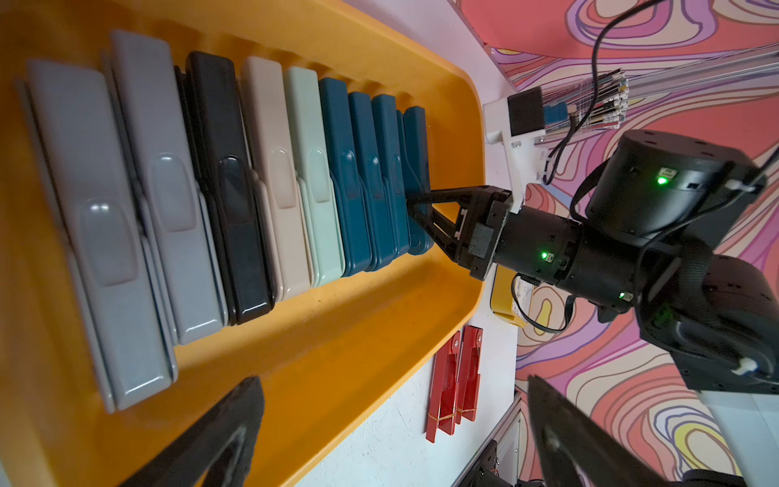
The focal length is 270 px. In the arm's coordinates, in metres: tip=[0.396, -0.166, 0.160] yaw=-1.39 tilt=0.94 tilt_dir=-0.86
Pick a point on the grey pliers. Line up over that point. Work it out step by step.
Grey pliers: pixel (106, 237)
Going straight down, the gripper lands at: (252, 321)
Error right in the picture ≈ -0.060 m
Error up in the picture ≈ 0.051 m
Picture right, in the arm's axes = (cos(yaw), sin(yaw)) = (cos(-1.39), sin(-1.39)) = (0.180, -0.984)
Picture up, in the arm's axes = (-sin(yaw), cos(yaw)) = (0.984, 0.180)
Move = error right * picture right + error up * picture up = -0.060 * (0.180, -0.984) + 0.051 * (0.984, 0.180) = (0.039, 0.068) m
New position = tip + move = (0.396, -0.166) + (0.039, 0.068) = (0.435, -0.098) m
Distance to move = sqrt(0.039^2 + 0.068^2) = 0.078 m
Lined up already (within 0.02 m)? 0.078 >= 0.02, so no
